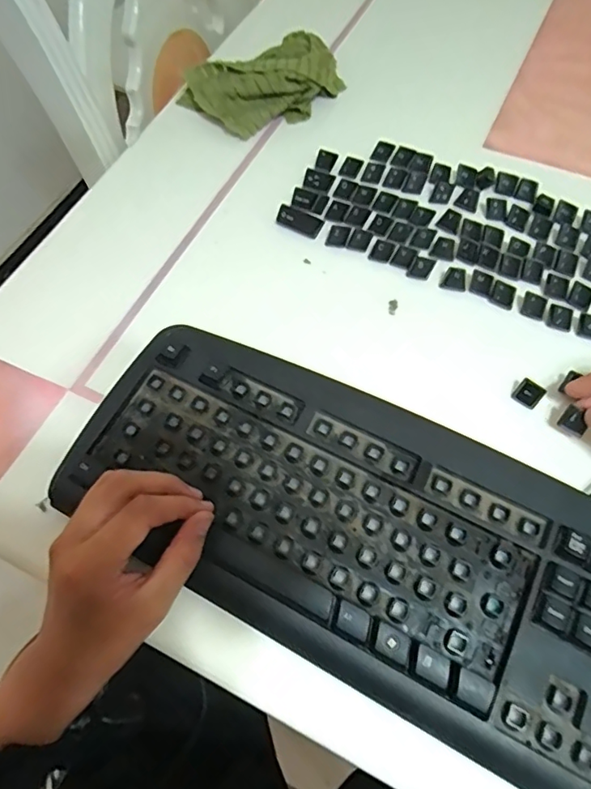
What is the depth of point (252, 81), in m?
0.50
